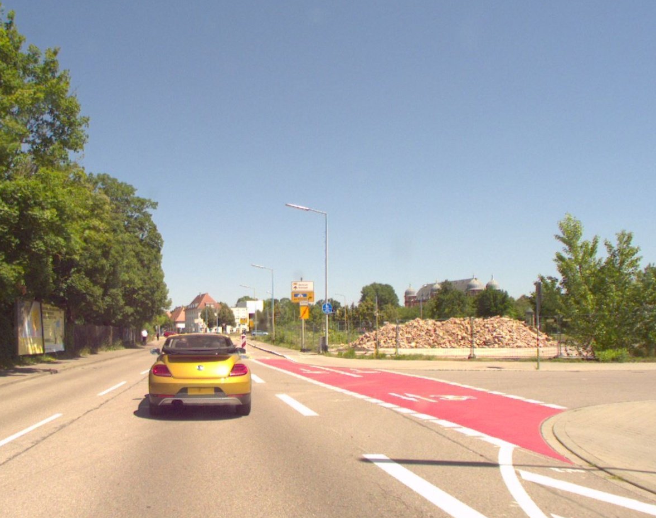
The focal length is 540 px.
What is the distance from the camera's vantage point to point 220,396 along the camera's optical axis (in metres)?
8.13

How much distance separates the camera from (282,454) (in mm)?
6592

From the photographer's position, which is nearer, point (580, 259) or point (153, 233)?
point (580, 259)

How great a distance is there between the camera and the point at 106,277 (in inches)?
1145

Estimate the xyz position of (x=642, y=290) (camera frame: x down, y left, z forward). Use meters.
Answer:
(1.51, -12.24, 26.47)

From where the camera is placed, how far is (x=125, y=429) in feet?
25.6

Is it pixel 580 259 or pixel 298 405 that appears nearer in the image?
pixel 298 405

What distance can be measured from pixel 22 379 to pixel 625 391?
54.9 ft

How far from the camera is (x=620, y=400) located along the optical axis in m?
13.4

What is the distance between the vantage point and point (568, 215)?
2802 cm

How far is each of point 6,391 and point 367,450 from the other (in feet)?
36.6

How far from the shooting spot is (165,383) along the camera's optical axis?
8096mm

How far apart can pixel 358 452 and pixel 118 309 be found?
3312cm

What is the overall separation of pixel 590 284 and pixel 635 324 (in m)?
2.35

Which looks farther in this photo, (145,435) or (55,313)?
(55,313)

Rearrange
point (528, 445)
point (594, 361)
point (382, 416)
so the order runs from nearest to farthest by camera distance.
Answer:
1. point (528, 445)
2. point (382, 416)
3. point (594, 361)

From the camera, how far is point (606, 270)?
92.4 ft

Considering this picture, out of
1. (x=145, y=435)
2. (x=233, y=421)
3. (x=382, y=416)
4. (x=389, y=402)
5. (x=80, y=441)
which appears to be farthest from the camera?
(x=389, y=402)

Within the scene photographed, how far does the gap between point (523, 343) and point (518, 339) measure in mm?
1184

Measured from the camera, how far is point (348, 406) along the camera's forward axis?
10848 millimetres

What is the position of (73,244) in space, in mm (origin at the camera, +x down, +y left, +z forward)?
(-561, 8500, 16740)

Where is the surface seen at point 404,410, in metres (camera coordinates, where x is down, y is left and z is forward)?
(2.80, -1.29, 10.50)

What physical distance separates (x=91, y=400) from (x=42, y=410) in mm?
1487
